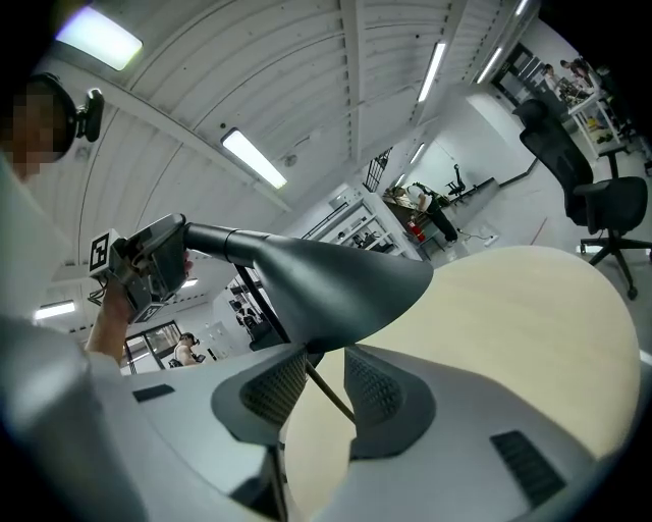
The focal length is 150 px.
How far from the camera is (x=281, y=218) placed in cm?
364.3

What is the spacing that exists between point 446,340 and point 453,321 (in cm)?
7.5

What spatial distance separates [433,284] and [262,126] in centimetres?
229.1

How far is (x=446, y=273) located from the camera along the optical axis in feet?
2.143

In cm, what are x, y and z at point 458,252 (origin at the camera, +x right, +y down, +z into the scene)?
(243.7, -24.5, 223.1)

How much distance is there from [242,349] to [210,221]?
3.902 meters

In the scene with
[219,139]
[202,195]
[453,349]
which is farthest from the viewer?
[202,195]

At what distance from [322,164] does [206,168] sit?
2230mm

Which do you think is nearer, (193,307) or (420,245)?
(420,245)

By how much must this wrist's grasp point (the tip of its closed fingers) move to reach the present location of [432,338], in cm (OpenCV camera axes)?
(34.8, 17.4, 28.9)

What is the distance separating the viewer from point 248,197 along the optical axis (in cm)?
234.5

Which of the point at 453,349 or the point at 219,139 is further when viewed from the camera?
the point at 219,139

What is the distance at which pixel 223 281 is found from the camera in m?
4.091

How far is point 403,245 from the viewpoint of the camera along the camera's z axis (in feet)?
9.567

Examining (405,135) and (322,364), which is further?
(405,135)

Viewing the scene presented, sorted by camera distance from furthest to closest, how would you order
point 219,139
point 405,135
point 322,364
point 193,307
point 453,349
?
1. point 193,307
2. point 405,135
3. point 219,139
4. point 322,364
5. point 453,349

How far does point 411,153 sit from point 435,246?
3.688 m

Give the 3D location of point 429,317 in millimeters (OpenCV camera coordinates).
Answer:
(398, 192, 494)

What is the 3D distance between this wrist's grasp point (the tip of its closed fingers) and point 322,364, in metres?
0.746

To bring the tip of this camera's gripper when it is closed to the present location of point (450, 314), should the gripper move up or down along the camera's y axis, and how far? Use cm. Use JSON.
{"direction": "down", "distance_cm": 11.0}

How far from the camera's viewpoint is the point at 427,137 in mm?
3455

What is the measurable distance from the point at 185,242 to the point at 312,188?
3.717 meters

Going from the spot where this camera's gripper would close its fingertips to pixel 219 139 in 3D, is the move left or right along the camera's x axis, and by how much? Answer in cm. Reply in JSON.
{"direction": "left", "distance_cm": 110.1}

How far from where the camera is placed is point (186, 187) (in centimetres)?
137.4

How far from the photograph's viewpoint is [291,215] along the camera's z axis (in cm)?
361.4

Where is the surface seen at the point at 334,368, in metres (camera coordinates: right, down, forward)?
(0.054, 0.464, 0.623)

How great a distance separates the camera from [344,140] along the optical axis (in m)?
2.502
